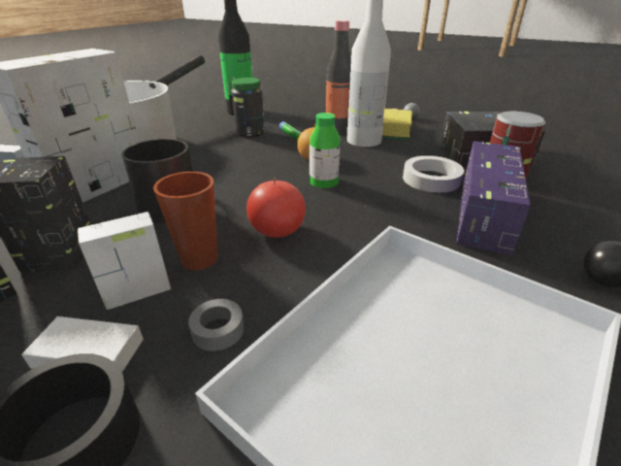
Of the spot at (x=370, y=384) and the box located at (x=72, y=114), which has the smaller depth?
spot at (x=370, y=384)

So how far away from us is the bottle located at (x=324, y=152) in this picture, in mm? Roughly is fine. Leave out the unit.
628

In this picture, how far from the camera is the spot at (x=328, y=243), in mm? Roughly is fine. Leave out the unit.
527

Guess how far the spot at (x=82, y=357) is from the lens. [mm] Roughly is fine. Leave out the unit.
311

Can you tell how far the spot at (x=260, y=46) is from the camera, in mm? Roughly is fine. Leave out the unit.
2022

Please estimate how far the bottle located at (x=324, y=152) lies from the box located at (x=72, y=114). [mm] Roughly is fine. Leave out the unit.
386

